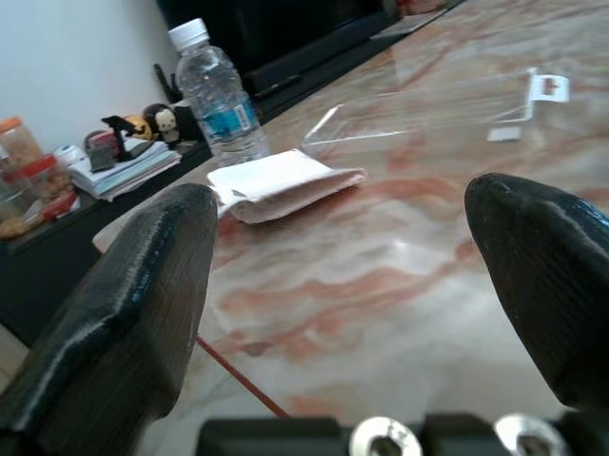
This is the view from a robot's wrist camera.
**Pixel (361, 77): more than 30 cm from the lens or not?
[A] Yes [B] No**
[A] Yes

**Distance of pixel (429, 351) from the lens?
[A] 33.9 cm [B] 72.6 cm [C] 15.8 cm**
[C] 15.8 cm

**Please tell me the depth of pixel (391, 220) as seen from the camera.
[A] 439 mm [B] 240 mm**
[B] 240 mm

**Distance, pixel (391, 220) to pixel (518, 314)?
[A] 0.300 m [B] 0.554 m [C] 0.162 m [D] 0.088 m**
[C] 0.162 m

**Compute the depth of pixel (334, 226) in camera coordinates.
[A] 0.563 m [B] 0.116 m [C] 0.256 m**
[C] 0.256 m

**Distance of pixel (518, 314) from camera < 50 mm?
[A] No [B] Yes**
[A] No

